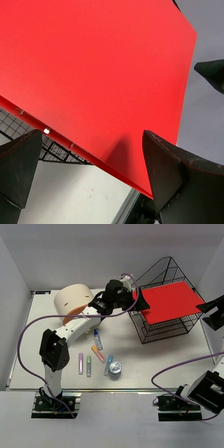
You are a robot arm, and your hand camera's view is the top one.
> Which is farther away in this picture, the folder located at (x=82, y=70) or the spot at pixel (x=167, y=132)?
Measured from the camera, the farther of the folder located at (x=82, y=70) and the spot at pixel (x=167, y=132) is the spot at pixel (x=167, y=132).
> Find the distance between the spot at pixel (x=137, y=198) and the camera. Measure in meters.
In this image, the depth of the spot at pixel (x=137, y=198) is roughly 0.530 meters.
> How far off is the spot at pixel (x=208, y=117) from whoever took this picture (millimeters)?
The camera is separated from the spot at pixel (x=208, y=117) by 610 millimeters.
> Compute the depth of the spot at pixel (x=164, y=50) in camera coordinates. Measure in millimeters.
In this image, the depth of the spot at pixel (x=164, y=50) is roughly 261 millimeters.
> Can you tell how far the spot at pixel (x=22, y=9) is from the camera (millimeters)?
Relative to the camera, the spot at pixel (x=22, y=9) sits at a depth of 141 millimeters.
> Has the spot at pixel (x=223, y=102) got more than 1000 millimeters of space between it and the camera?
No
